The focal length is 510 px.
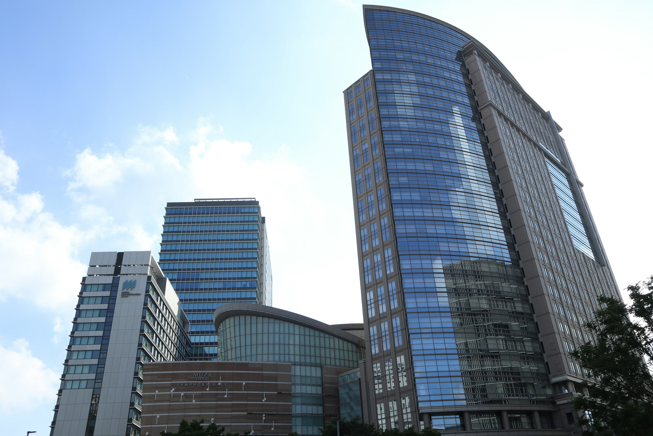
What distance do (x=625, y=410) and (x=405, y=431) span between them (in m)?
29.6

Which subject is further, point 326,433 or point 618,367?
point 326,433

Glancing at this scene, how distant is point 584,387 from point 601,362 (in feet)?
18.4

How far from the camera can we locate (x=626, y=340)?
45375 millimetres

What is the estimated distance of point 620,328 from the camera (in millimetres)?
45469

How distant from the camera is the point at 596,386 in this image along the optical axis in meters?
55.8

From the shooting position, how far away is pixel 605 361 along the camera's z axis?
44.4 m

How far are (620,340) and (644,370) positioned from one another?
3.01 metres

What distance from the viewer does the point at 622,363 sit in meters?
43.9

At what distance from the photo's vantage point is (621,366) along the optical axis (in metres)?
43.7

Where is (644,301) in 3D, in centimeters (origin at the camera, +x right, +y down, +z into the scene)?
(2757, 723, 4400)

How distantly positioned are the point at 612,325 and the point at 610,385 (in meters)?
5.24

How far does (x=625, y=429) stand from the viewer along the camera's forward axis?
139 feet

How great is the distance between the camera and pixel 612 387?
45.2 meters

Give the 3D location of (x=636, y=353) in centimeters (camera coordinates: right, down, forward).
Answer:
(3036, 1325, 4981)

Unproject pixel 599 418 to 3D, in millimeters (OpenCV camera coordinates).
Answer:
(24345, 17832, 45344)

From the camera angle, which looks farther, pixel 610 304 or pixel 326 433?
pixel 326 433

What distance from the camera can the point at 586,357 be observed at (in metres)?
49.3

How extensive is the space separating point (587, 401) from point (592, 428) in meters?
7.46

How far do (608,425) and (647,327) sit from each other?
30.3 feet
